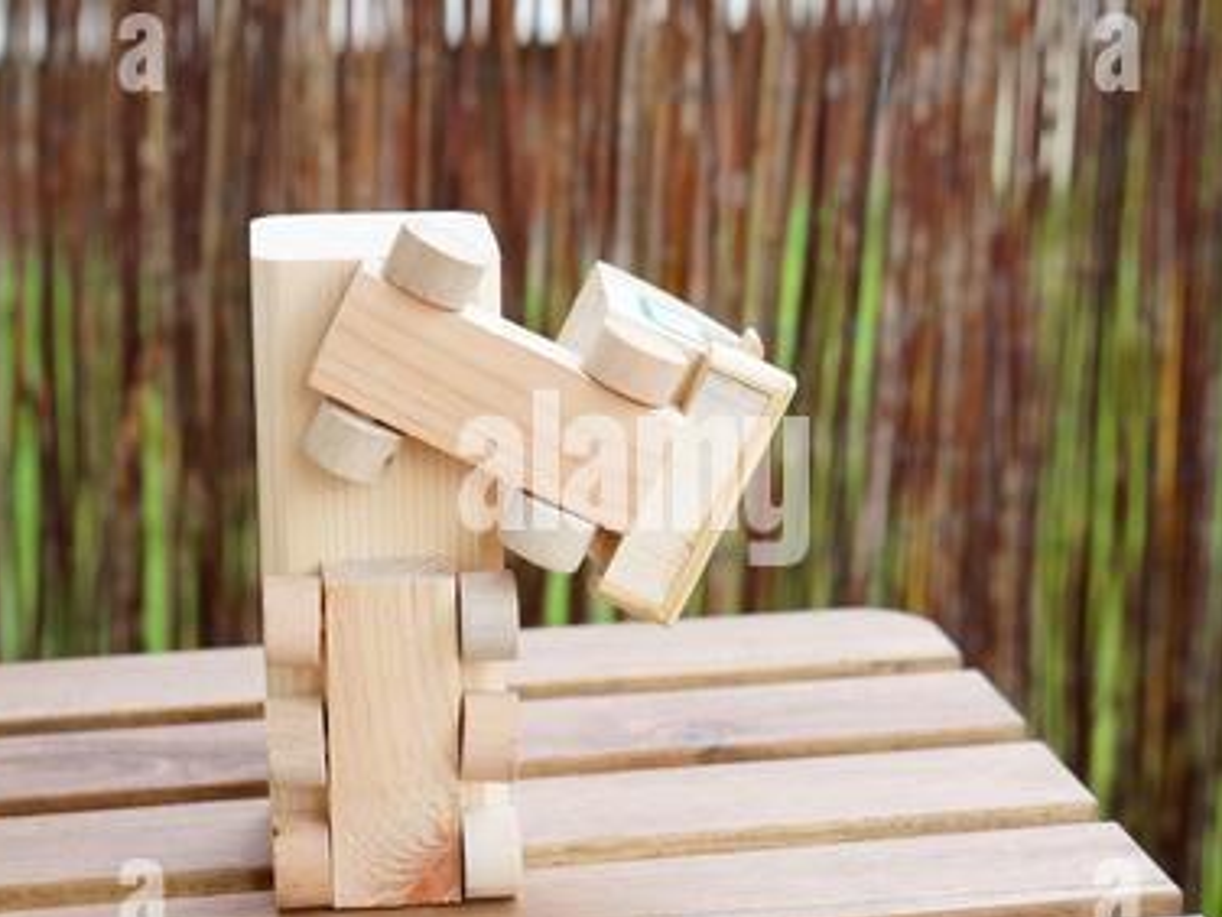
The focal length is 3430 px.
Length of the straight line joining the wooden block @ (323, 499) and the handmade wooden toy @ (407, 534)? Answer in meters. I get 0.028 m.
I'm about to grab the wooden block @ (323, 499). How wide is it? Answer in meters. That'd be about 0.072 m.
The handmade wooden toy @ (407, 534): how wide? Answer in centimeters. I'd put it at 12.9 cm.
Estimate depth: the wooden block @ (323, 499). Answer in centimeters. I'd estimate 100.4 cm.
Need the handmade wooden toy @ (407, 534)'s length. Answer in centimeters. I'd say 20.0 cm.
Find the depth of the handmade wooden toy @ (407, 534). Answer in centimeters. The depth is 101.3 cm.
